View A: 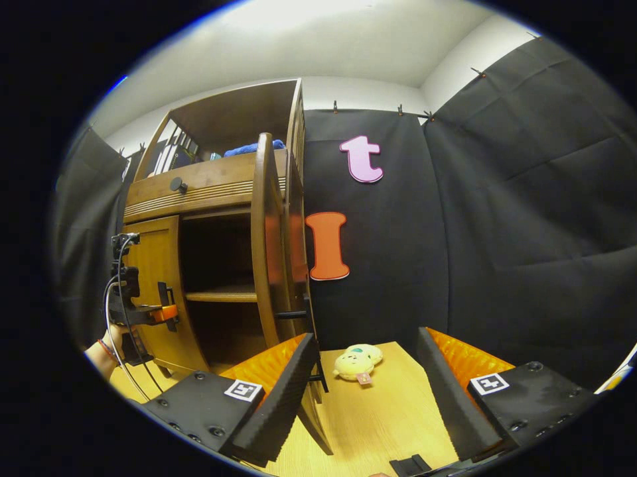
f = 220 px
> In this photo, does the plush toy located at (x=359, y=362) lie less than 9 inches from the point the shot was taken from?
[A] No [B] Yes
[A] No
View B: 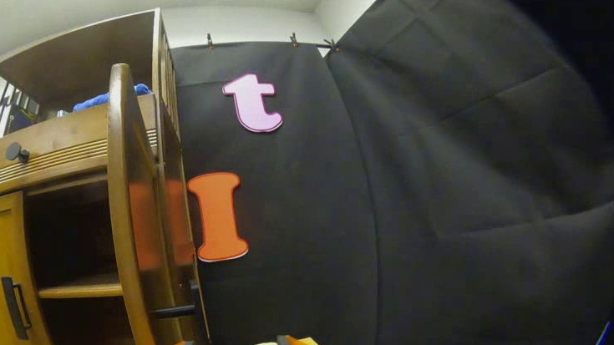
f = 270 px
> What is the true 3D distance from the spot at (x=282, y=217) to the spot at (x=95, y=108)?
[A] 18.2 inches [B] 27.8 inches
[B] 27.8 inches
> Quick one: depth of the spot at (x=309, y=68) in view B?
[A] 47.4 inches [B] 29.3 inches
[A] 47.4 inches
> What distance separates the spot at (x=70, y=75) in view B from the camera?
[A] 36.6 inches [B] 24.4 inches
[B] 24.4 inches
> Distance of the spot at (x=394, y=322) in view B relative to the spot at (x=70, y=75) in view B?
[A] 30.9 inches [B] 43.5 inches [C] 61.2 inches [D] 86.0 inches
[C] 61.2 inches
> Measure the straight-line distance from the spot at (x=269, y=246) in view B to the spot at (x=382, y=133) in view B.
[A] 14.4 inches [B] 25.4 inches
[B] 25.4 inches
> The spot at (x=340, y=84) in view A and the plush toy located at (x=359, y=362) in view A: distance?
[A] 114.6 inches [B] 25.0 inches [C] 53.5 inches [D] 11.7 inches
[A] 114.6 inches
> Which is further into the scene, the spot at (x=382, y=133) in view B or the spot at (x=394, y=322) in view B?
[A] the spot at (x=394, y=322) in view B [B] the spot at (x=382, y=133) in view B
[B] the spot at (x=382, y=133) in view B
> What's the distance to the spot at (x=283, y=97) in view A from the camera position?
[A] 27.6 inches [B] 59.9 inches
[A] 27.6 inches
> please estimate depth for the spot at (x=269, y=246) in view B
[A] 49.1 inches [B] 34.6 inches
[B] 34.6 inches
